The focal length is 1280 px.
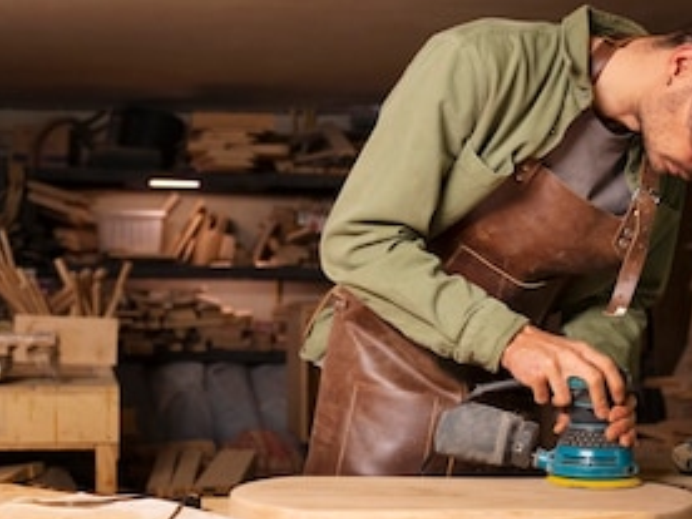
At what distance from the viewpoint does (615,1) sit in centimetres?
616

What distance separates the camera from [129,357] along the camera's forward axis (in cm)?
924

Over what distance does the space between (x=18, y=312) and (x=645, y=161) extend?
459 centimetres

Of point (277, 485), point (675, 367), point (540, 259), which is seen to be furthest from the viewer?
point (675, 367)

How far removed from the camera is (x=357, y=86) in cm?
892

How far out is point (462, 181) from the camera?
2.41m

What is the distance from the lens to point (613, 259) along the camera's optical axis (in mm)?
2618

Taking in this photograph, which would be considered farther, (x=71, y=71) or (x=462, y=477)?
(x=71, y=71)

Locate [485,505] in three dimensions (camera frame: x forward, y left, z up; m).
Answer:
(2.03, -0.21, -0.38)

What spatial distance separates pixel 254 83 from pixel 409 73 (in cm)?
652

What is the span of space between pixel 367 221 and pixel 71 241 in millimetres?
7242

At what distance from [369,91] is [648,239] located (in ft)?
22.2

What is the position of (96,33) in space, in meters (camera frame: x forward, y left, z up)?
(6.84, 1.36, 1.23)

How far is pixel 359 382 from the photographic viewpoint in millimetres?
2544

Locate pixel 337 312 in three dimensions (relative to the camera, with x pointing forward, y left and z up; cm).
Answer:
(265, 2, -11)

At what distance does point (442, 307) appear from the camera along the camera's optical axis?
2.26m

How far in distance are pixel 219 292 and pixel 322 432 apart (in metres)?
7.48

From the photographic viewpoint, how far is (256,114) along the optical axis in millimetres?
9845

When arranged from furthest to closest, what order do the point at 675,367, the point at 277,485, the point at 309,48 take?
the point at 675,367, the point at 309,48, the point at 277,485

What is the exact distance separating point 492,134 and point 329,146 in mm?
7222

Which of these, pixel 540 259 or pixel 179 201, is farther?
pixel 179 201

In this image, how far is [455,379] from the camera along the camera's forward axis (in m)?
2.52
